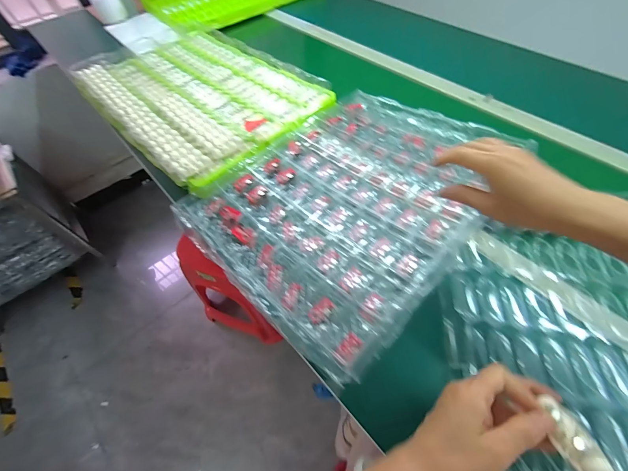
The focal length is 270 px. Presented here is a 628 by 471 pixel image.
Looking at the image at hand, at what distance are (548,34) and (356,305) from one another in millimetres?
1632

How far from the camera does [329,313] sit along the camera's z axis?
0.35 m

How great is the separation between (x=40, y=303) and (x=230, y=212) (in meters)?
1.42

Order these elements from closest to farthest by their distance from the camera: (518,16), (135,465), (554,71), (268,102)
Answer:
1. (268,102)
2. (554,71)
3. (135,465)
4. (518,16)

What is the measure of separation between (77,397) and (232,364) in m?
0.58

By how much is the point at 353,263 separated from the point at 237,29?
0.97 metres

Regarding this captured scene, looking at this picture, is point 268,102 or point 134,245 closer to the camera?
point 268,102

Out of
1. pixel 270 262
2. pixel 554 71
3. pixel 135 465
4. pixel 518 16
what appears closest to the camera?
pixel 270 262

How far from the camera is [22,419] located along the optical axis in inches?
39.69

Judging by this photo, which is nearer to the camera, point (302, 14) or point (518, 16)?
point (302, 14)

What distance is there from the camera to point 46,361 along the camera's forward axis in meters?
1.11

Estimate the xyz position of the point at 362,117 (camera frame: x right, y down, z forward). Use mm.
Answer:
(105, -253, 590)

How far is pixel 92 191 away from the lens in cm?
150.2

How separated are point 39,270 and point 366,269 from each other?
135.2cm

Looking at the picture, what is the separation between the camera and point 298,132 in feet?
1.89

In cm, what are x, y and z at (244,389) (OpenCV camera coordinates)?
(-25.4, 56.6, 100.5)

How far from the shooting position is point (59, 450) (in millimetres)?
905

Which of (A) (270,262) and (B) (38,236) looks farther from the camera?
(B) (38,236)

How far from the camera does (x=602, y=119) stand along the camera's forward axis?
29.30 inches

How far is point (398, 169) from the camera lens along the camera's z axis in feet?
1.58

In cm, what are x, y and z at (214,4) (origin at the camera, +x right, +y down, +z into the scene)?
(-35.3, -82.0, 97.5)

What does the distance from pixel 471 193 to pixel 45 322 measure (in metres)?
1.67

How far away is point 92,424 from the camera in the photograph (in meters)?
0.95
